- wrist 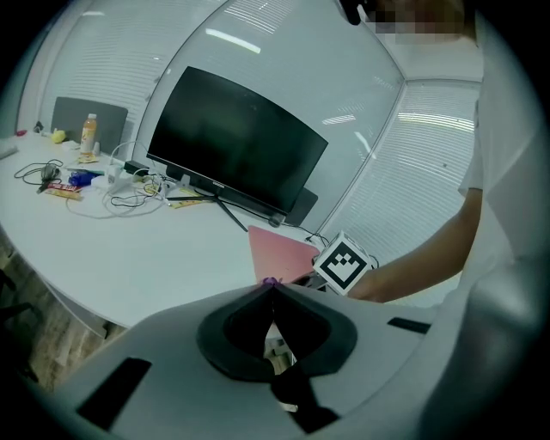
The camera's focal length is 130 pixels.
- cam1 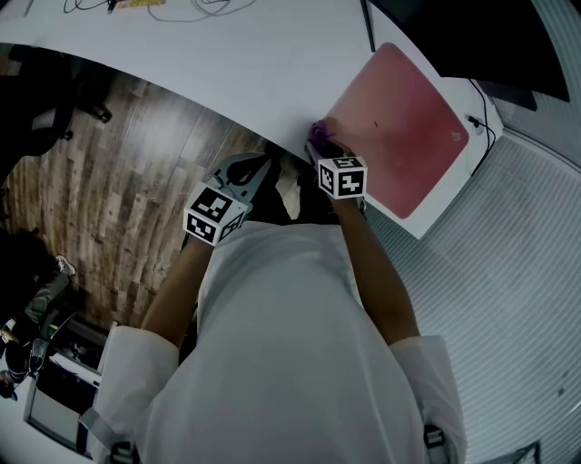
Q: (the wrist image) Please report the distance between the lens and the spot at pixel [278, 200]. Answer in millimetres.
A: 531
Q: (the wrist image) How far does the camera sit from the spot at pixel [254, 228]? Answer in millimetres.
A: 559
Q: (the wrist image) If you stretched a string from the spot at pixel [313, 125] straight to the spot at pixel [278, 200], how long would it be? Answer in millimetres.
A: 479
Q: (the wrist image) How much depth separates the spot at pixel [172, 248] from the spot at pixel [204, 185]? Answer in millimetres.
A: 310
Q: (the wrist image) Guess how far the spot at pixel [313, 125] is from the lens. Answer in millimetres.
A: 590
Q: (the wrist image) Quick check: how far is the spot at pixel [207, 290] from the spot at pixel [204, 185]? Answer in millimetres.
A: 498
